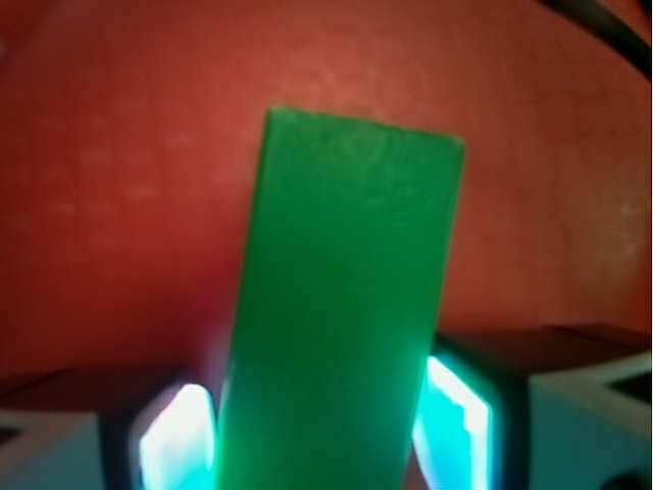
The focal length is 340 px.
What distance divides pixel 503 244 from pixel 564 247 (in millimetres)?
16

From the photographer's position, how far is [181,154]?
69mm

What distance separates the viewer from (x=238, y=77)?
0.069 metres

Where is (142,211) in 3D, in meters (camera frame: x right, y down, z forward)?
(-0.035, -0.008, 0.070)

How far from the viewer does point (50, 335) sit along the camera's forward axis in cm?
7.1

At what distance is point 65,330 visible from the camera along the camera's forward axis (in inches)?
2.80

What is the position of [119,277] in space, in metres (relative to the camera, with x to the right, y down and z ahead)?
(-0.041, 0.006, 0.071)

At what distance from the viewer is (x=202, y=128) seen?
0.227 ft

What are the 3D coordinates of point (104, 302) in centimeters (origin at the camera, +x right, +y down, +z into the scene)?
(-4.5, 1.1, 7.1)

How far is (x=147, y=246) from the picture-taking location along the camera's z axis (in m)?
0.071

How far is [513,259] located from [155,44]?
91 mm

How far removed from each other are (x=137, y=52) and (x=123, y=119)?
0.047 feet

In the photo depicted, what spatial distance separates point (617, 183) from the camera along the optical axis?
7.4 centimetres

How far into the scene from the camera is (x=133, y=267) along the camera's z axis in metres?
0.071

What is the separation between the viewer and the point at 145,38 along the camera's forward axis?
6.7 centimetres

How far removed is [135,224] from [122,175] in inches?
0.41

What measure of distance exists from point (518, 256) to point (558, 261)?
11 mm

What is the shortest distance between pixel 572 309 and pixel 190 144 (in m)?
0.096
